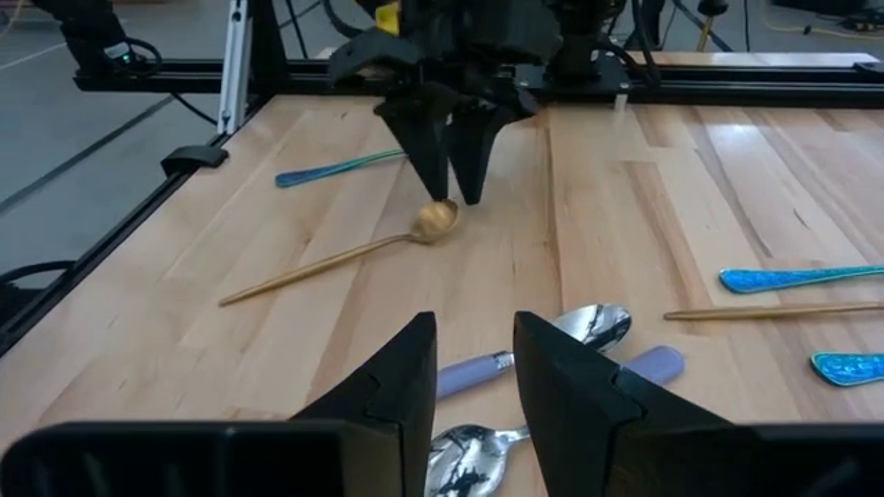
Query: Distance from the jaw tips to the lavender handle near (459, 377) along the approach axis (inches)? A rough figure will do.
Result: 4 inches
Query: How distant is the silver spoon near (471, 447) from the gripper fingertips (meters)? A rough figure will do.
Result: 0.12 meters
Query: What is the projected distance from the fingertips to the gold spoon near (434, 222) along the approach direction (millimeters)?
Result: 220 millimeters
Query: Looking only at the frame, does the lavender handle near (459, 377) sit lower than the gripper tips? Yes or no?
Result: yes
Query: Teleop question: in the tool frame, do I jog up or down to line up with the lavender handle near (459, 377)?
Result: down
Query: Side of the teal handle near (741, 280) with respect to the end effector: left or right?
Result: right
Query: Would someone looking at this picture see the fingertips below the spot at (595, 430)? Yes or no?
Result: no
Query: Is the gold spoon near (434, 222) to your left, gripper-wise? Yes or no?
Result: yes
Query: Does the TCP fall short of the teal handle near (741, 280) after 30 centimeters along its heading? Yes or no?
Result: no
